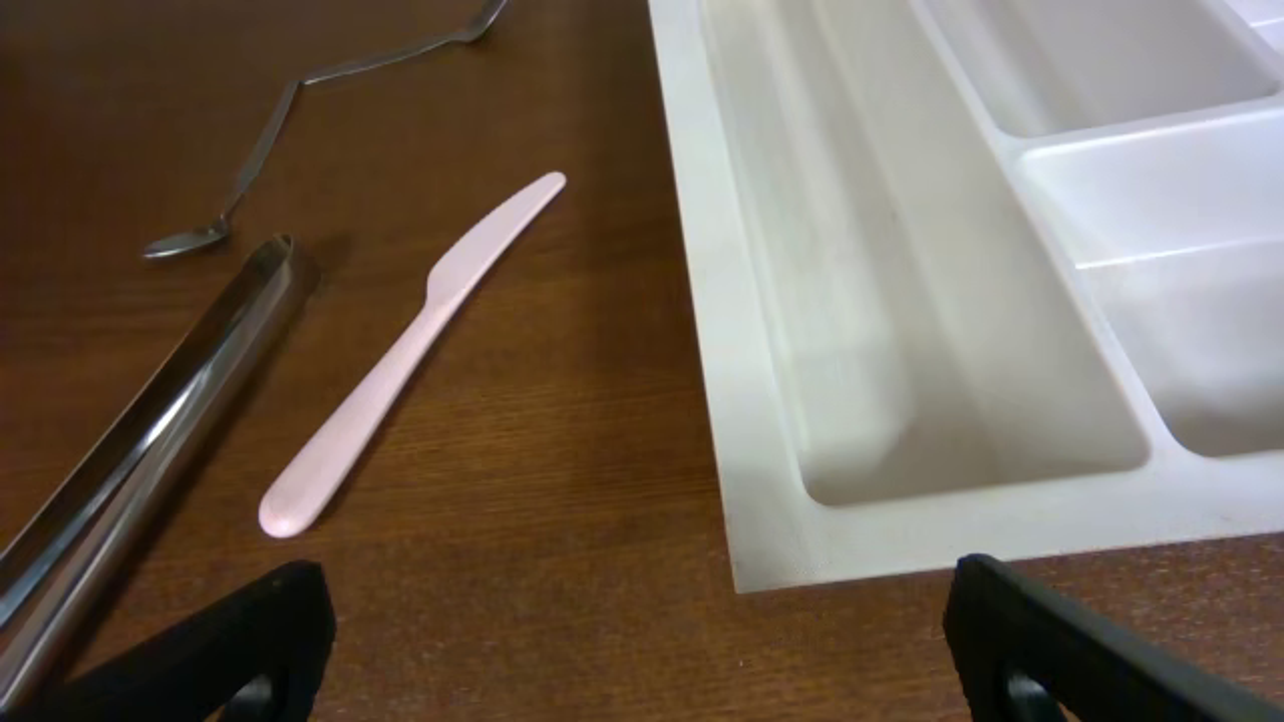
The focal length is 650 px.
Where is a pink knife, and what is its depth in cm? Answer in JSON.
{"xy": [301, 492], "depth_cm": 21.7}
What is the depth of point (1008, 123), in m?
0.256
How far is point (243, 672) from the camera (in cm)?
7.5
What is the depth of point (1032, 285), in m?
0.177
